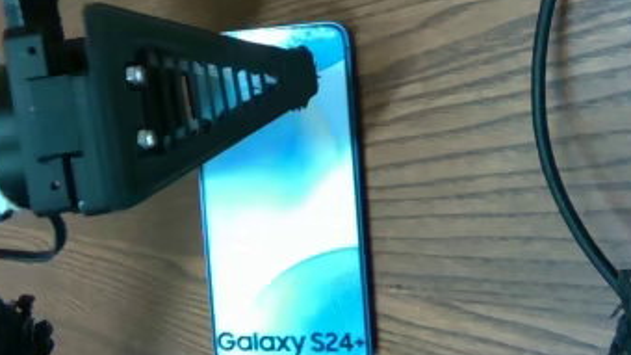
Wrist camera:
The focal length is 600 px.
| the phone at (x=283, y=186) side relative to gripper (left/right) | left |
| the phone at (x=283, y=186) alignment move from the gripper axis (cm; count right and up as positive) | (-2.1, -7.9) |
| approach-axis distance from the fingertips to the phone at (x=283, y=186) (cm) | 17.1 |
